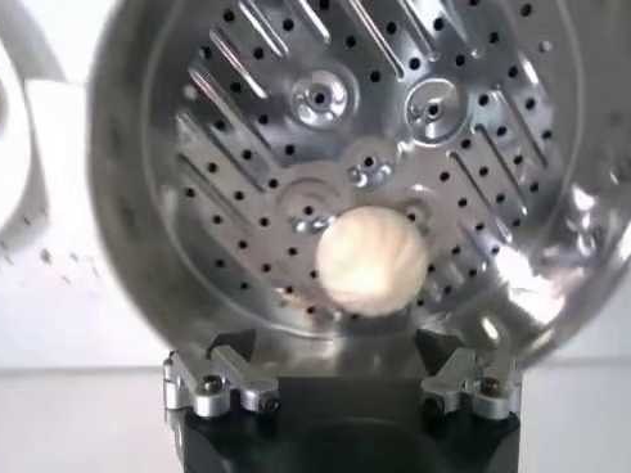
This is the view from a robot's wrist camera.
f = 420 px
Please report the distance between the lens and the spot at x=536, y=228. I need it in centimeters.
Around 31.9 centimeters

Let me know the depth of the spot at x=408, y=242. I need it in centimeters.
Around 28.8 centimeters

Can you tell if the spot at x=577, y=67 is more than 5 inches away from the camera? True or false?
True

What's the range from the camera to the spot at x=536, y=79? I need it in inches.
Around 11.0 inches

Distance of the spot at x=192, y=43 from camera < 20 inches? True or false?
True

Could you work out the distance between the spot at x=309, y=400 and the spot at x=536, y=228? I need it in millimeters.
Around 247 millimeters

